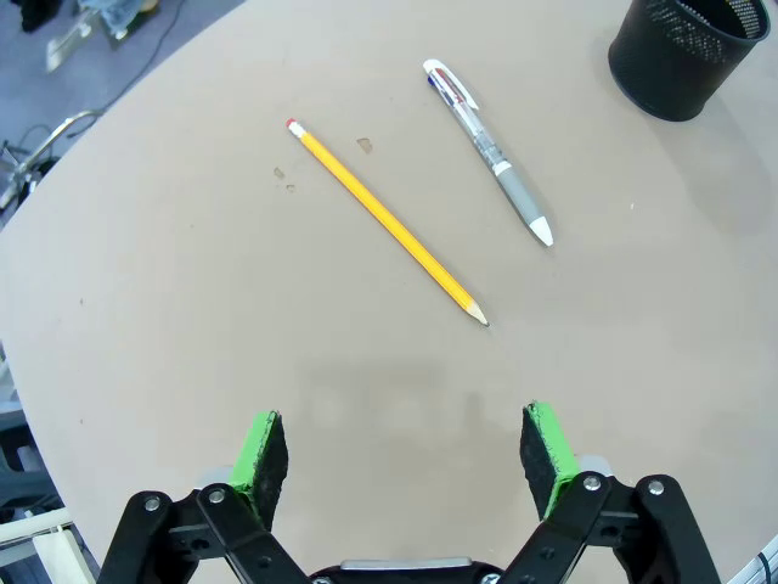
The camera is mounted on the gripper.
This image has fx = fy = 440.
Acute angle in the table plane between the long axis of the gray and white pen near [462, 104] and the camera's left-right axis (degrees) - 63°
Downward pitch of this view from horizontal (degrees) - 79°
